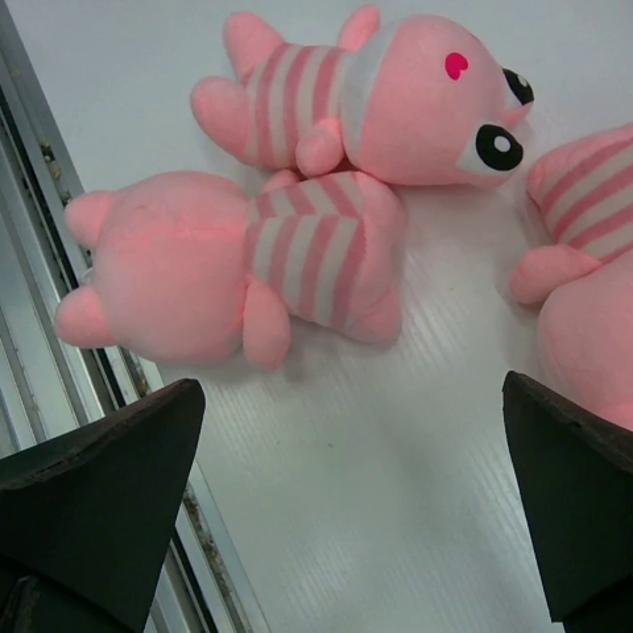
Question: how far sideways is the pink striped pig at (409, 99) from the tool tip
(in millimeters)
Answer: Measured left/right from the fingertips, the pink striped pig at (409, 99) sits 27mm to the right.

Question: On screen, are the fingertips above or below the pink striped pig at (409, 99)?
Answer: The fingertips appear below the pink striped pig at (409, 99) in the photo.

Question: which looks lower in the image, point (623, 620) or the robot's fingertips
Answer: In the image, point (623, 620) appears lower than the robot's fingertips.

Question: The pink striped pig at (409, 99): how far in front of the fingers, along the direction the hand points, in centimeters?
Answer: In the pointing direction, the distance still to close between the jaws and the pink striped pig at (409, 99) is 18.2cm.

